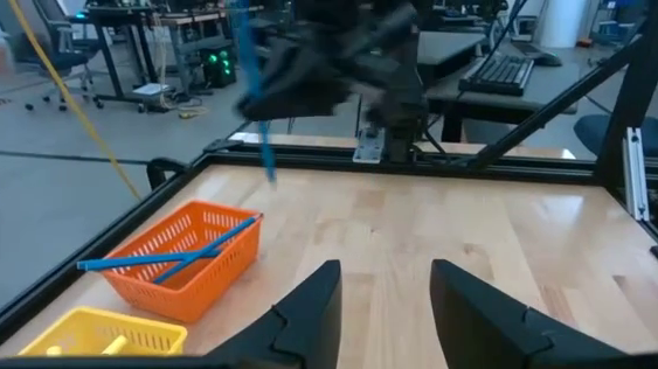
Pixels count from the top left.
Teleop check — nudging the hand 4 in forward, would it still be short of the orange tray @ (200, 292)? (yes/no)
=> Yes.
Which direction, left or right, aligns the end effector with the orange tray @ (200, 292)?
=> Pretty sure it's left.
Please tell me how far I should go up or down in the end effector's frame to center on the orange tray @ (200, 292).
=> Shift 5.8 in down.
